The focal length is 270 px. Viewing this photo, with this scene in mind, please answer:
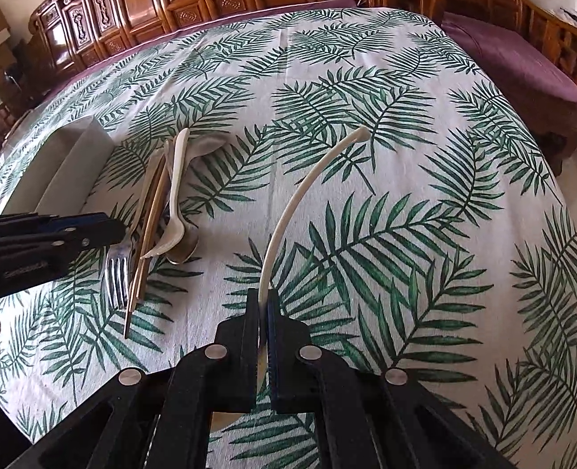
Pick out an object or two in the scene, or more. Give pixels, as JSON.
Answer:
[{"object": "white spoon", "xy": [296, 197]}]

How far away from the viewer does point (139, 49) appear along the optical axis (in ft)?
3.03

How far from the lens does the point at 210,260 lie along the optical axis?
190 millimetres

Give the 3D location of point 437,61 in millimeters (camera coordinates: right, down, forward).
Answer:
(222, -245, 295)

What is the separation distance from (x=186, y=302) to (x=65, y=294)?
0.14 m

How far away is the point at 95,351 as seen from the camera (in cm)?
16.2

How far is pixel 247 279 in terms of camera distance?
7.04 inches

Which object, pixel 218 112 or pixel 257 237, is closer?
pixel 257 237

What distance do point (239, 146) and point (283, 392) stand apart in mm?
224

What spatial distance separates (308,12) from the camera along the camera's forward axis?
1.438 ft

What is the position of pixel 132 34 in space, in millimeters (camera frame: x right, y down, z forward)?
(-780, -1047, 965)

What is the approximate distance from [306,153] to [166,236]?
0.444 feet

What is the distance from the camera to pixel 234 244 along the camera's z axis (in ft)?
0.64

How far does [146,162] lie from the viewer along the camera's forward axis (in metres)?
0.26

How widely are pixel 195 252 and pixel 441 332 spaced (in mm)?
178

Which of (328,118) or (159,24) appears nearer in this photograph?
(328,118)

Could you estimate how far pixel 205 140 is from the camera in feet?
0.84

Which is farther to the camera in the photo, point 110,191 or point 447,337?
point 110,191
